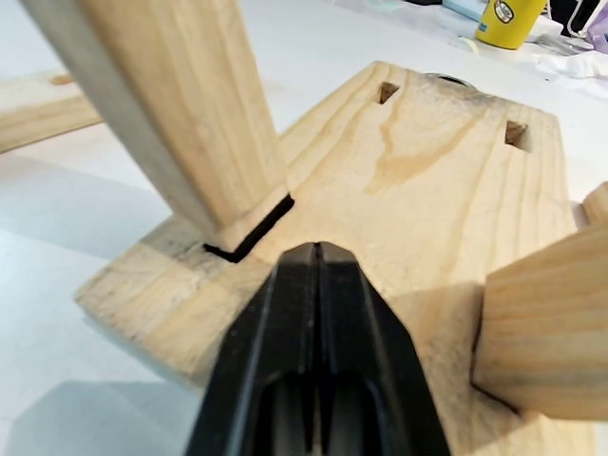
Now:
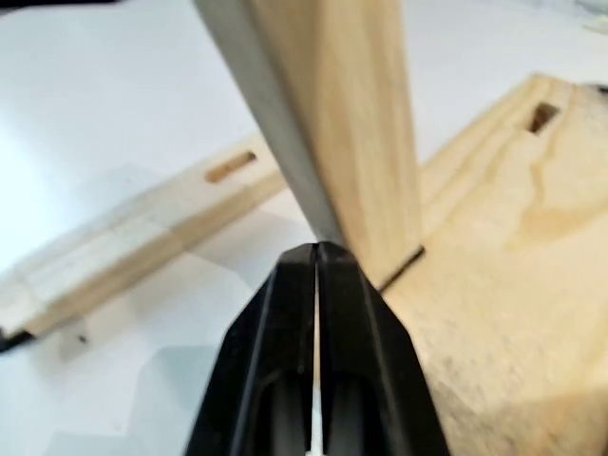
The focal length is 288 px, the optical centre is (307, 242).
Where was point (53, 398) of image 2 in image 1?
out of view
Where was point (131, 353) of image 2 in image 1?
out of view
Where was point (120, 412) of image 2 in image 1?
out of view
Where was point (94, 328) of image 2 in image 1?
out of view
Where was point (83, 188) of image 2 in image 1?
out of view
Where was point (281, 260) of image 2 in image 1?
on the gripper
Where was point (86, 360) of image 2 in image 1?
out of view
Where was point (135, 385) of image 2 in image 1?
out of view
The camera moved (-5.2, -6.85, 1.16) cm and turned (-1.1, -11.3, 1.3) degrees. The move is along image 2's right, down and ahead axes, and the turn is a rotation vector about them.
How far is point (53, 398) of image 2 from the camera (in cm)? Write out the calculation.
In image 1: out of view, so can't triangulate
Depth by eye ≈ 11.7 cm
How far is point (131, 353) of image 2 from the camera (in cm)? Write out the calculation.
In image 1: out of view, so can't triangulate
Depth by eye ≈ 12.7 cm
